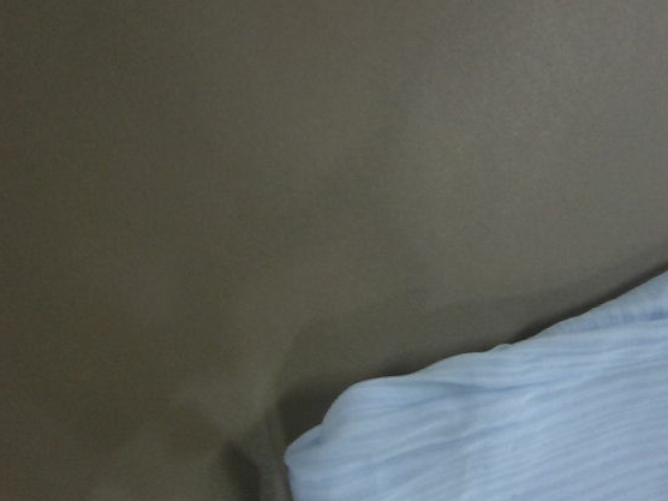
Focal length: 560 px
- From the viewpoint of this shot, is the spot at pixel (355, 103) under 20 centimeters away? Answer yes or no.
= yes
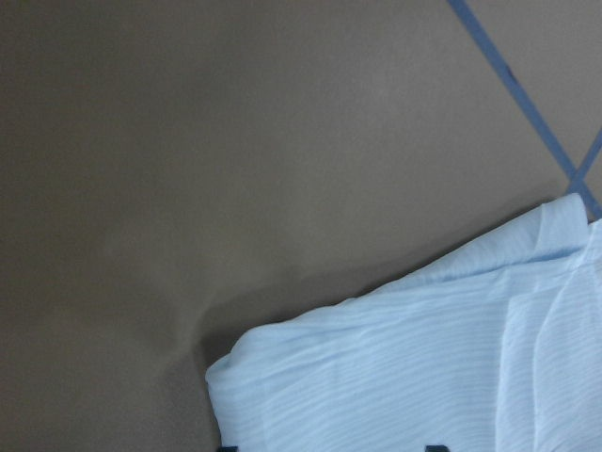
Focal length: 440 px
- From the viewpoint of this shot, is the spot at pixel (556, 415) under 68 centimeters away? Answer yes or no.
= yes
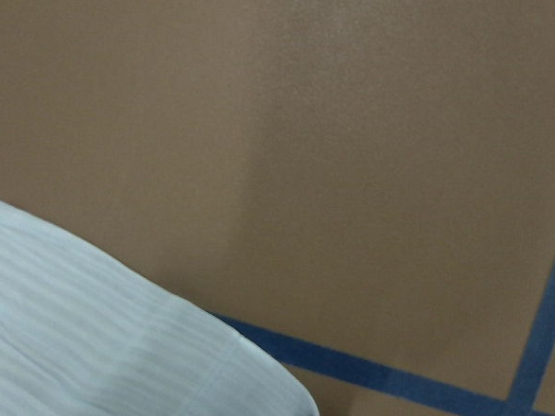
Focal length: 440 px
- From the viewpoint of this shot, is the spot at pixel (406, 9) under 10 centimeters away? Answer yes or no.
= no
